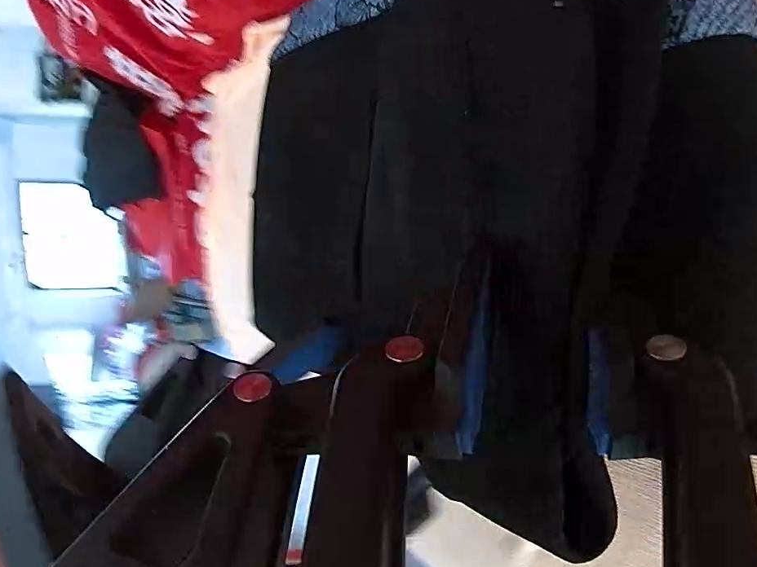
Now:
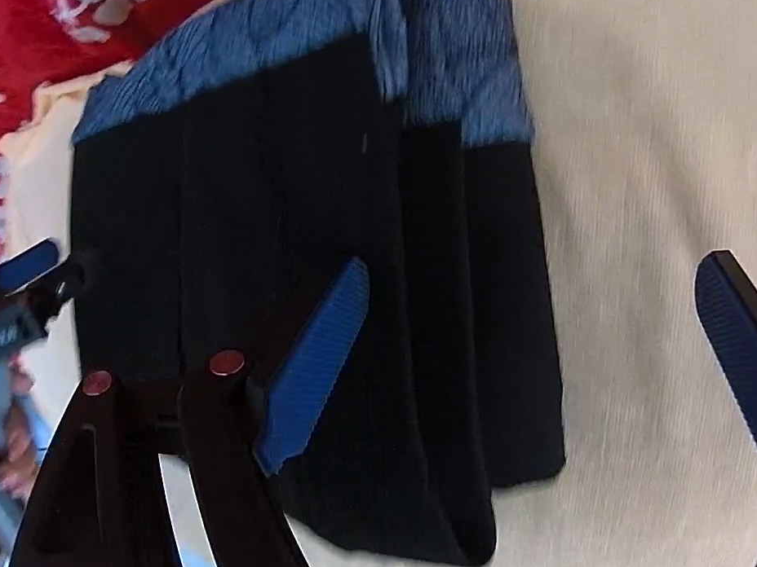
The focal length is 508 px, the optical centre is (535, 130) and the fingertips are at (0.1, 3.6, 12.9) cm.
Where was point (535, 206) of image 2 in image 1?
out of view
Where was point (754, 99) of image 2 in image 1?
out of view
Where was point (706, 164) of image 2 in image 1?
out of view
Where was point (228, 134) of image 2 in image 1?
[422, 24]
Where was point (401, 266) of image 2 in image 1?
[595, 155]
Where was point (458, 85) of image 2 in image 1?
out of view
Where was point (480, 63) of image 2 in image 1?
out of view
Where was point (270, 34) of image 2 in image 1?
out of view
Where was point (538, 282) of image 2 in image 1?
out of view
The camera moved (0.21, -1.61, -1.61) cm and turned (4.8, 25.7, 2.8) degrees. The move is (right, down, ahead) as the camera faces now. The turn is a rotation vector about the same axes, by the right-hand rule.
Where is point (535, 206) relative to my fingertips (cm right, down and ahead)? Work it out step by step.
Match in image 1: out of view, so can't triangulate
Depth: about 14.5 cm
Right of the camera = (x - centre x) * depth / focal length = (535 - 535) * 14.5 / 508 = 0.0 cm
Down from the camera = (y - centre y) * depth / focal length = (206 - 130) * 14.5 / 508 = 2.2 cm
Offset = (right, down, depth) - fingertips = (0.0, 2.2, 14.5) - (0.1, 3.6, 12.9) = (-0.1, -1.4, 1.6) cm
Between the fingers? no
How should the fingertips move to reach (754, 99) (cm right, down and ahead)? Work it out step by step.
Match in image 1: out of view, so can't triangulate
Depth: about 15.0 cm
Right of the camera: about 6.9 cm
Down from the camera: about -1.0 cm
Offset = (right, down, depth) - fingertips = (6.9, -1.0, 15.0) - (0.1, 3.6, 12.9) = (6.8, -4.6, 2.1) cm
Between the fingers? no
